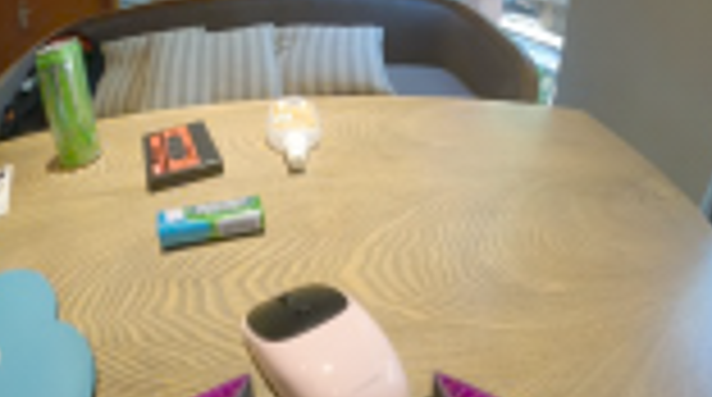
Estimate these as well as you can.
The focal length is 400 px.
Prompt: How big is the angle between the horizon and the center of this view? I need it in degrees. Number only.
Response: 34

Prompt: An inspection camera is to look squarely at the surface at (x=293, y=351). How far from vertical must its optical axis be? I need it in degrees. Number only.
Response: 15

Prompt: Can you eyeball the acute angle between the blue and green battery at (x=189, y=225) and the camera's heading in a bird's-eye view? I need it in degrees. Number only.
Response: 67

